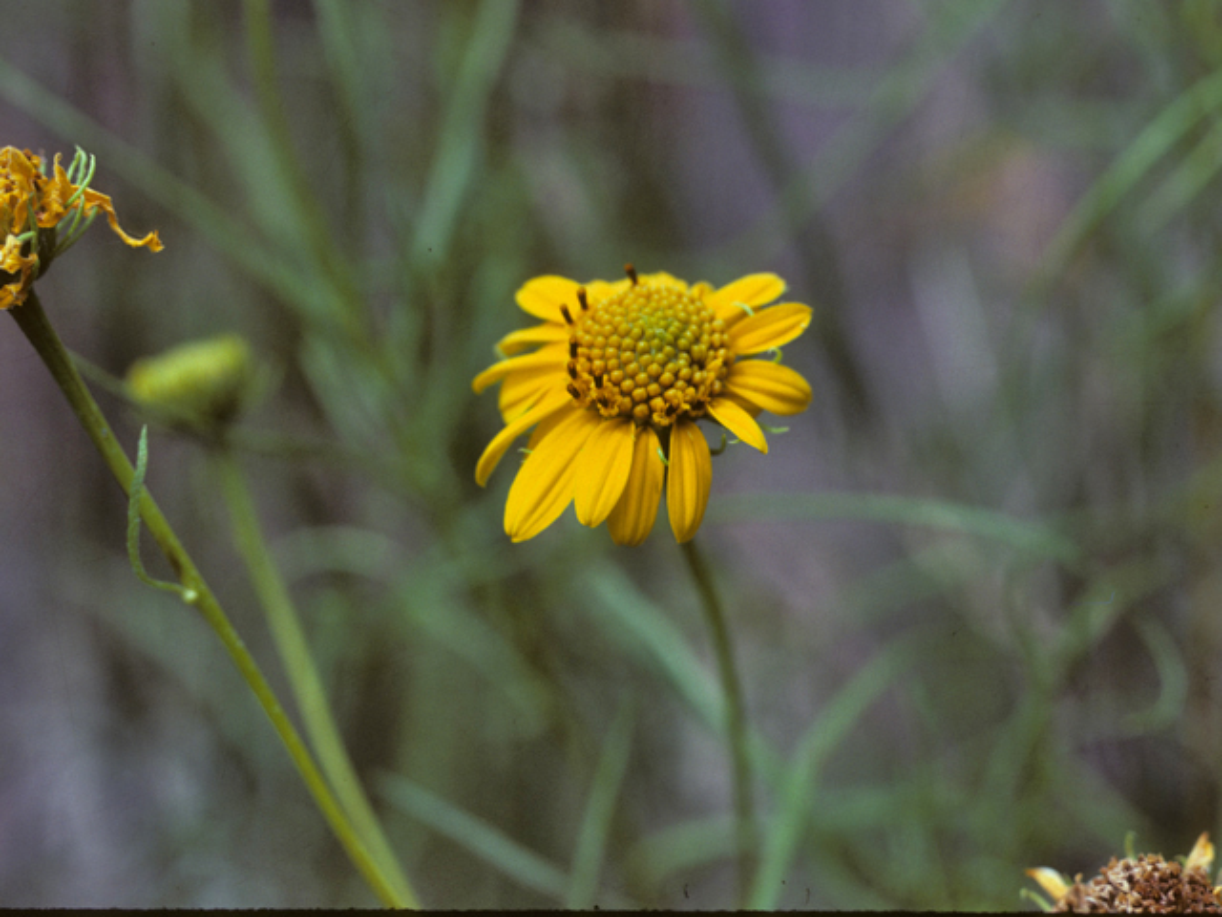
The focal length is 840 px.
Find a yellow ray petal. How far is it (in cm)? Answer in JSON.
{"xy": [548, 476], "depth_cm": 6.3}
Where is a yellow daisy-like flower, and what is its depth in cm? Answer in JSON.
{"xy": [634, 396], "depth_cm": 6.5}
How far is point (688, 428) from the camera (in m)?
0.065
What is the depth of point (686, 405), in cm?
6.4
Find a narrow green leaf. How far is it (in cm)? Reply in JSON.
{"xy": [134, 524], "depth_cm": 5.5}
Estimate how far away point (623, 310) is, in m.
0.068
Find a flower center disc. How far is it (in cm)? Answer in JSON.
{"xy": [648, 354], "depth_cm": 6.5}
